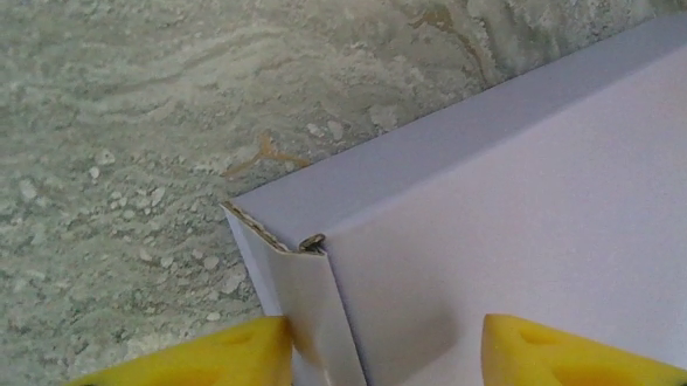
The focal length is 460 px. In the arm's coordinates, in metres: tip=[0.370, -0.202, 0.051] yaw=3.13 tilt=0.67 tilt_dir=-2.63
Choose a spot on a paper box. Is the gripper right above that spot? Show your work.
Paper box: at (573, 200)
Where the gripper would land: (386, 341)
Offset right in the picture ≈ 0.057 m
Offset up in the picture ≈ 0.024 m
Picture right, in the arm's axes = (cos(yaw), sin(yaw)) = (cos(3.13), sin(3.13)) = (-1.000, 0.012)
Picture up, in the arm's axes = (-sin(yaw), cos(yaw)) = (-0.012, -1.000)
Move = offset right · picture right + offset up · picture up = 0.057 · (-1.000, 0.012) + 0.024 · (-0.012, -1.000) = (-0.057, -0.023) m
New position = tip + move = (0.370, -0.202) + (-0.057, -0.023) = (0.313, -0.225) m
Distance to move = √((-0.057)² + (-0.023)²) = 0.061 m
Lined up (within 0.02 m)? 0.061 ≥ 0.02, so no
